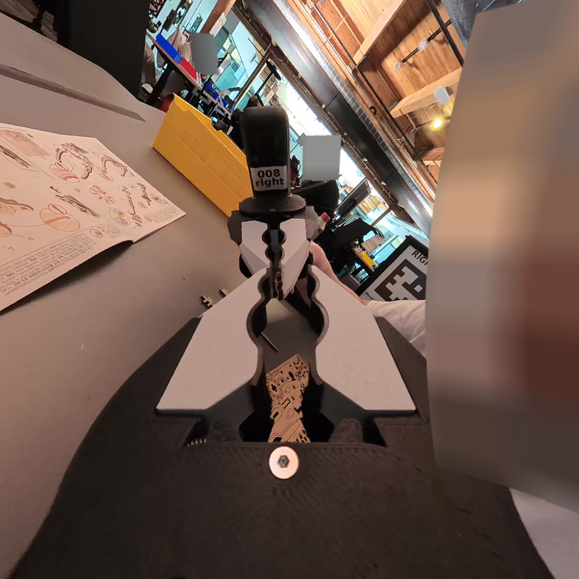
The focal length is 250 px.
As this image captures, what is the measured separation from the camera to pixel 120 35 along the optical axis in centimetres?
79.8

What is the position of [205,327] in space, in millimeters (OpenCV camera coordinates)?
(-31, 14, 91)

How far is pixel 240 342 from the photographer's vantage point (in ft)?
0.276

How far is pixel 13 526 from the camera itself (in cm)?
9.1

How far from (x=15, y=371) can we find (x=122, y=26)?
1.168 meters

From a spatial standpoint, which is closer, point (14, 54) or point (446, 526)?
point (446, 526)

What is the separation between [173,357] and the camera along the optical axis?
79 millimetres

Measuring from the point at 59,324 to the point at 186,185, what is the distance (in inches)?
15.90

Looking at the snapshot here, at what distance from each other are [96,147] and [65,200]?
0.183 m

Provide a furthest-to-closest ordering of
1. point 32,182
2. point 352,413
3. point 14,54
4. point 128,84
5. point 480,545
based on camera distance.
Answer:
point 128,84 → point 14,54 → point 32,182 → point 352,413 → point 480,545

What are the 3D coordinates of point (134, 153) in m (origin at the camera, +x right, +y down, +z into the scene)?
(-0.251, -0.221, 0.408)

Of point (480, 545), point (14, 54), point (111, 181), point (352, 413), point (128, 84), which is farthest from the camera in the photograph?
point (128, 84)

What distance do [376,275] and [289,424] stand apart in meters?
0.778

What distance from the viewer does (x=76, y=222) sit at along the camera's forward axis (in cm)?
19.1

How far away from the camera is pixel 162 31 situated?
13.229 feet

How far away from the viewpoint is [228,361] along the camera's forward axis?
0.252ft

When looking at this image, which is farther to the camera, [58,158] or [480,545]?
[58,158]

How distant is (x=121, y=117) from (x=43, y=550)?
2.059ft

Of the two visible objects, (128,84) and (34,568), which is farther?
(128,84)

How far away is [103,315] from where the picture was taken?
0.572 ft

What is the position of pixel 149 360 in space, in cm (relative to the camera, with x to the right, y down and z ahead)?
(-4.4, 2.3, 7.8)

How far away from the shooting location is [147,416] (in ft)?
0.205

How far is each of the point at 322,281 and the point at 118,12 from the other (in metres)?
1.173
